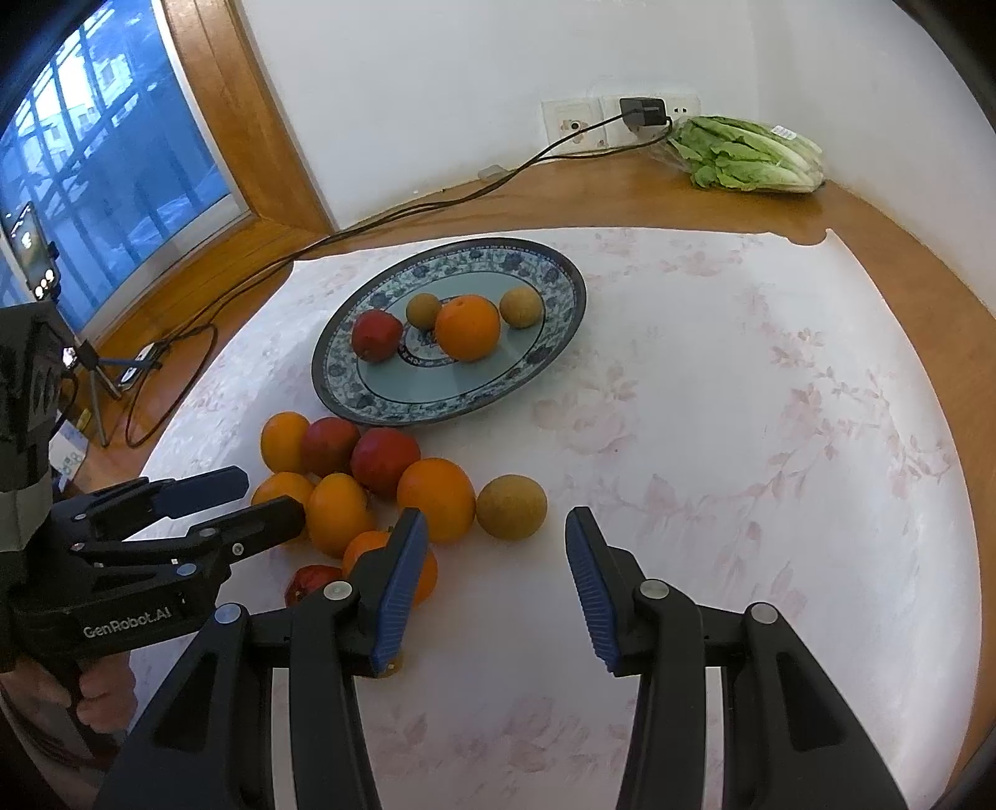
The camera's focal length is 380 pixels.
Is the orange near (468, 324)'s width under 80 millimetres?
yes
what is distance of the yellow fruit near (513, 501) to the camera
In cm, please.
About 13.7 centimetres.
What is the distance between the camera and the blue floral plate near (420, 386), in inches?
8.2 inches from the camera.
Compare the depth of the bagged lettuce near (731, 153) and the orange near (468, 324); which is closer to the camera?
the orange
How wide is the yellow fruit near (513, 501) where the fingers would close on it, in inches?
My estimate is 1.0 inches.
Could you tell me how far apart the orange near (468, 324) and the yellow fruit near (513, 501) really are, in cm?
Around 9.6 centimetres.
